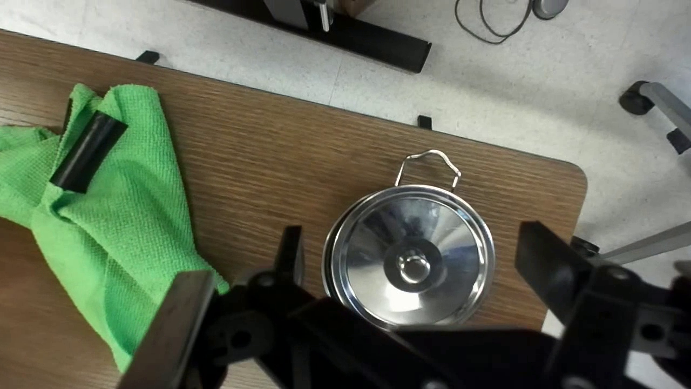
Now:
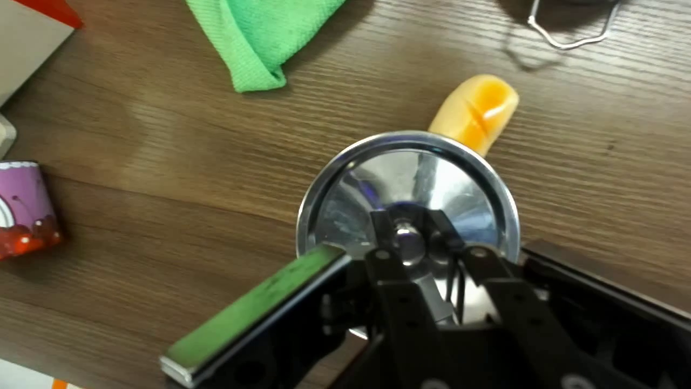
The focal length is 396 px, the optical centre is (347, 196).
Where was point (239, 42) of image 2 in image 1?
[115, 349]
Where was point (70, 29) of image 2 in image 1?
out of view
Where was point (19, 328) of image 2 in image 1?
out of view
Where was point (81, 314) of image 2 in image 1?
out of view
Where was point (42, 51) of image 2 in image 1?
out of view
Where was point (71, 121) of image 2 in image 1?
out of view
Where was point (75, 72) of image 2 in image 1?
out of view
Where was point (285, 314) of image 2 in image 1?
on the gripper
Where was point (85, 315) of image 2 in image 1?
out of view
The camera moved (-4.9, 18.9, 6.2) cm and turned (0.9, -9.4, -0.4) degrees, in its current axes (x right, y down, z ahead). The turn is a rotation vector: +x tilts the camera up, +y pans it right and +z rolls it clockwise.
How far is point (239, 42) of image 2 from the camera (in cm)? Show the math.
Match in image 1: (115, 349)
Lens distortion: small
With the camera's turn undone = (115, 349) rotated by (-0.9, 9.4, 0.4) degrees = (193, 343)
Disparity in y = 343 - 42 = 301 px
Pixels from centre = 343 - 196 = 147 px
Depth = (focal length * move down - pixels from centre * move ahead) / disparity = (396 * 18.9 - 147 * 6.2) / 301 = (7484.4 - 911.4) / 301 = 6573 / 301 = 21.8 cm
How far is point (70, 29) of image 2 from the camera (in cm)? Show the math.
Match in image 1: out of view, so can't triangulate
Depth ~ 25.9 cm
